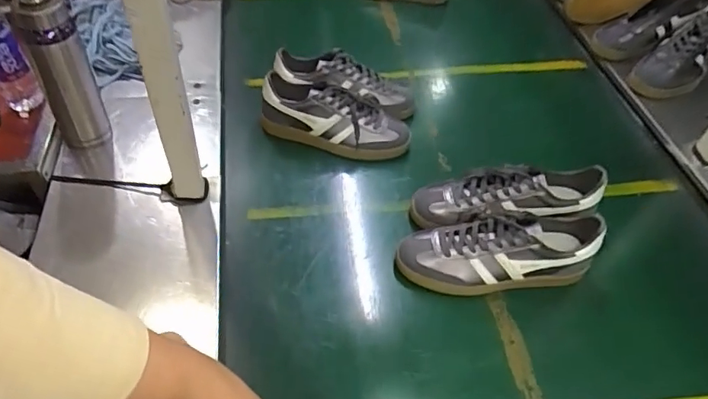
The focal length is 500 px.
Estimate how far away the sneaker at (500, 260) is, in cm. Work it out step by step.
Opposite edges: (394, 265), (605, 239)
Real size across the line of sight: about 29.5 cm
Apparent size = sqrt((605 - 394)^2 + (265 - 239)^2) = 213 px
Distance = focal length * real size / apparent size = 500 * 29.5 / 213 = 69.2 cm
